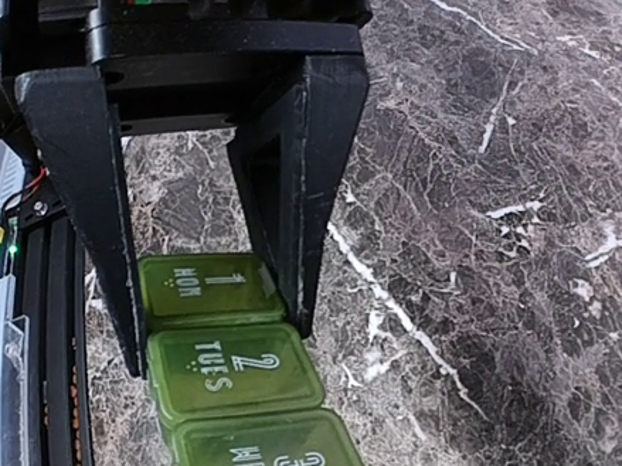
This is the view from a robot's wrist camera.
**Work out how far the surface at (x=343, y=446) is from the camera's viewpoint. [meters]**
It's 0.099 meters away.

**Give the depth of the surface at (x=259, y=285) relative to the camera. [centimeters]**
Around 13.8 centimeters.

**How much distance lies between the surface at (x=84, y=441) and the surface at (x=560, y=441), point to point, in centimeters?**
29.7 centimeters or so.

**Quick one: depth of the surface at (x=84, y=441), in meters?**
0.284 meters from the camera.

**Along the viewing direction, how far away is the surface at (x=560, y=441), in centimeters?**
Somewhere near 22.1 centimeters.

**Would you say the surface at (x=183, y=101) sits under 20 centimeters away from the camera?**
Yes.

